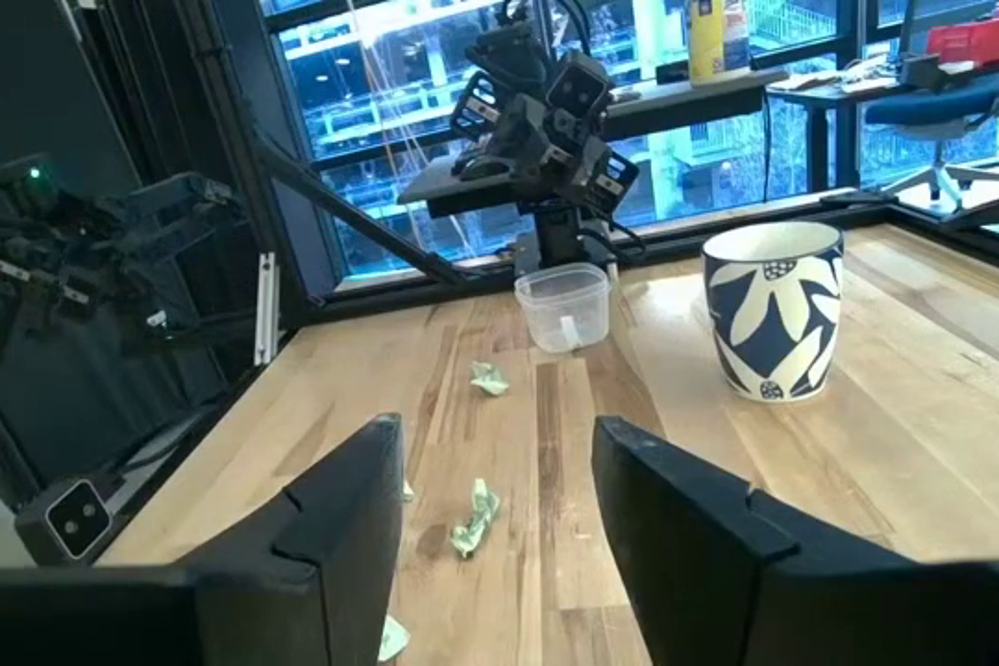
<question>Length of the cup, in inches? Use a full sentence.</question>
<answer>Measured along its longest side, the cup is about 4.8 inches.</answer>
